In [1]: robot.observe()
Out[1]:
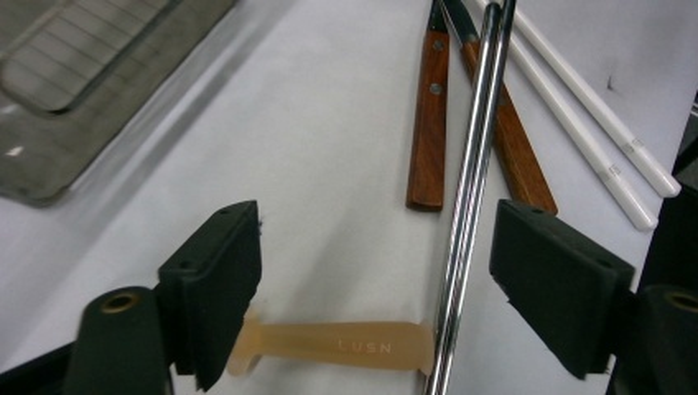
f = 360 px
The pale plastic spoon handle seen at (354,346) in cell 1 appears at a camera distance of 135 millimetres.
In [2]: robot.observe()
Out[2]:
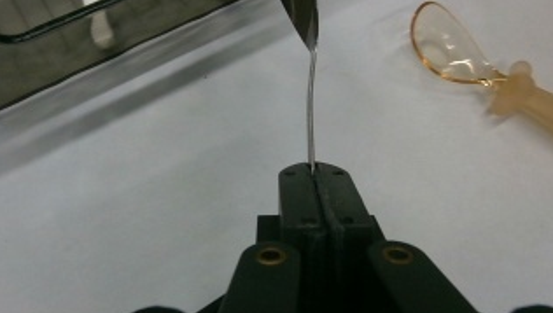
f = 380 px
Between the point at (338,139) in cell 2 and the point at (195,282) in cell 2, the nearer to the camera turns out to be the point at (195,282) in cell 2.
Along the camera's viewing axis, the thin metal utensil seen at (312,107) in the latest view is 158 millimetres out.
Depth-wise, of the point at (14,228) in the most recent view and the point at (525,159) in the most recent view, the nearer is the point at (14,228) in the most recent view.
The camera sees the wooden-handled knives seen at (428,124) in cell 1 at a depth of 170 millimetres.
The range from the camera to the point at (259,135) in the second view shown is 153 millimetres.
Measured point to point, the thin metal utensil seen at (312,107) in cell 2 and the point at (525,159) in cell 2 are 96 millimetres apart.
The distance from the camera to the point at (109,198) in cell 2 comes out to 140 millimetres.
